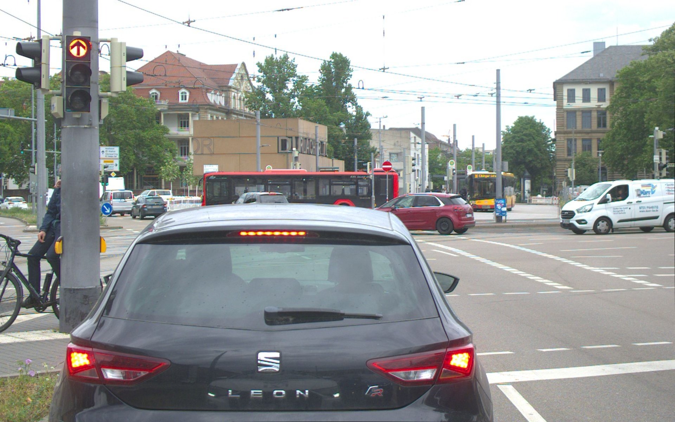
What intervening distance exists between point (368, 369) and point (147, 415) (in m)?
0.79

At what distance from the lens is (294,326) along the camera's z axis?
4.30m

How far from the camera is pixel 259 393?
415cm

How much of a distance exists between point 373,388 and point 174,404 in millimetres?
693

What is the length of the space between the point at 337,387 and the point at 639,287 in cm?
1771

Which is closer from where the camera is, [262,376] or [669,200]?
[262,376]

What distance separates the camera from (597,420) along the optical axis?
832 cm

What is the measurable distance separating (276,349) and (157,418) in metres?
0.48

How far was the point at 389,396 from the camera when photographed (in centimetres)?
425

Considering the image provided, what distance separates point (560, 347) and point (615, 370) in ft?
5.40

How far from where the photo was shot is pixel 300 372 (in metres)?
4.23

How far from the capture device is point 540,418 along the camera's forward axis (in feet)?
27.1

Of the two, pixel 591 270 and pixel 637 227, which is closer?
pixel 591 270

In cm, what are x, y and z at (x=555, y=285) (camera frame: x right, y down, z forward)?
(389, 138, 2126)

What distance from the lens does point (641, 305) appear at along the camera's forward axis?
1759 cm

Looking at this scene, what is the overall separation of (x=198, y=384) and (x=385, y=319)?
0.78 metres

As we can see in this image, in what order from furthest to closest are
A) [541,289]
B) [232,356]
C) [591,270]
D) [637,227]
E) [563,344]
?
[637,227], [591,270], [541,289], [563,344], [232,356]

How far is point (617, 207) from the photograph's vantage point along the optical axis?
144 feet

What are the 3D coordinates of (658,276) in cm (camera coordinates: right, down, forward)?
(636, 136, 2371)

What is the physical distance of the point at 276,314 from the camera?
4.34m

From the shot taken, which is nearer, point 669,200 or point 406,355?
point 406,355

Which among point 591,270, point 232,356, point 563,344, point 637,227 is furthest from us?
point 637,227

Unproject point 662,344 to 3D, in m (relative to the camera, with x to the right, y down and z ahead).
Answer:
(3.47, 1.46, 12.79)
